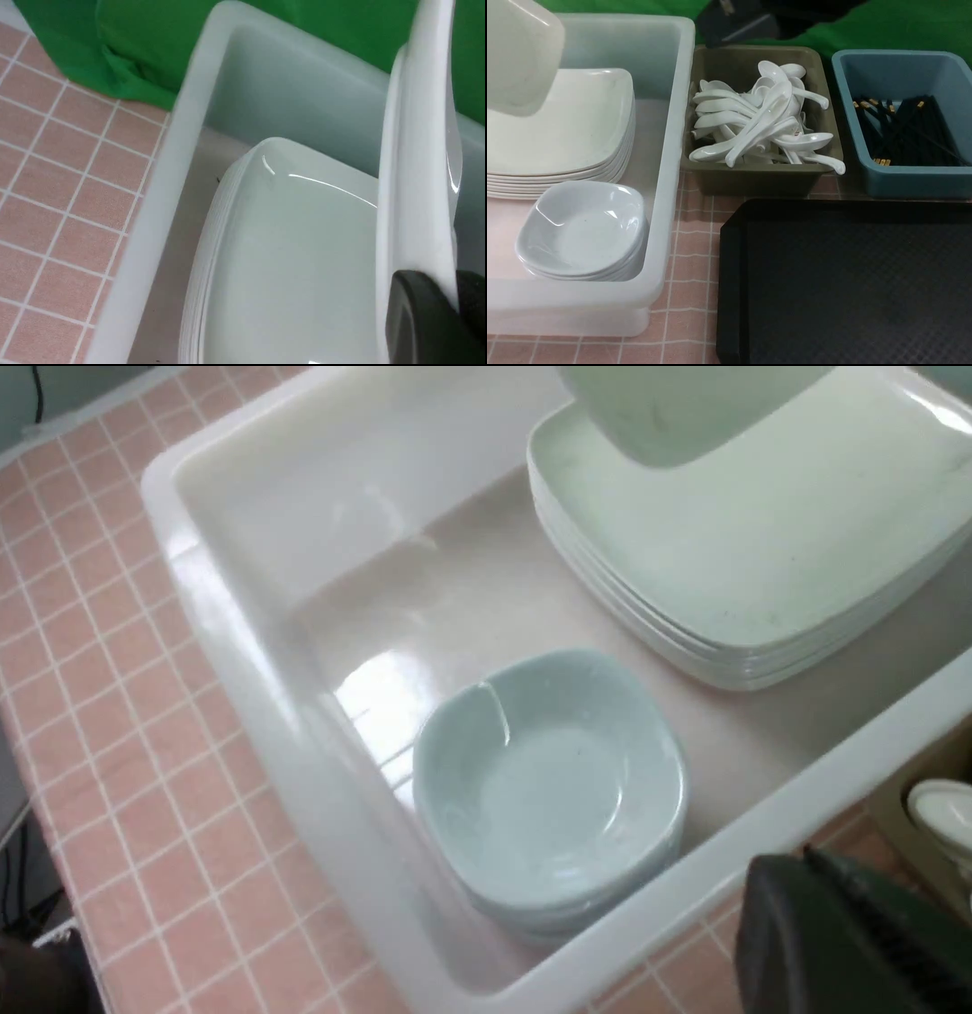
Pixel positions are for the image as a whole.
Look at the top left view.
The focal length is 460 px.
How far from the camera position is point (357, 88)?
14.73 inches

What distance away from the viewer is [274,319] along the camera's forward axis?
341 mm

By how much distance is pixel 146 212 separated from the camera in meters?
0.25

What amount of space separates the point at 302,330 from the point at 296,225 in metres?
0.08

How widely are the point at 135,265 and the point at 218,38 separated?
0.16 meters

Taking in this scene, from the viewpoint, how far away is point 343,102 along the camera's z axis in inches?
15.38

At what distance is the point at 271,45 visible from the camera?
0.36m

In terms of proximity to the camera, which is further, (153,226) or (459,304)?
(153,226)

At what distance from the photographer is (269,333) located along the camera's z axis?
33.5 centimetres

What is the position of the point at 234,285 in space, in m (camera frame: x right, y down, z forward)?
(-0.005, 0.074, 0.327)

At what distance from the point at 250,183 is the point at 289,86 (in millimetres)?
102

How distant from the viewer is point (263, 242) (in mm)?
351

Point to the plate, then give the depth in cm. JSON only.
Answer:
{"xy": [418, 152], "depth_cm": 11.2}

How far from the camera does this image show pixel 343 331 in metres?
0.36

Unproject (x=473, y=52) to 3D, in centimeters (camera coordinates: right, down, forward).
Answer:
(18.6, -10.4, 36.1)

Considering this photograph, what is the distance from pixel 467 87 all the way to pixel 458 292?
0.35 m

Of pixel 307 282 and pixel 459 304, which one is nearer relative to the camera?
pixel 459 304

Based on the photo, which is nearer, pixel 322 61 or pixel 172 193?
pixel 172 193
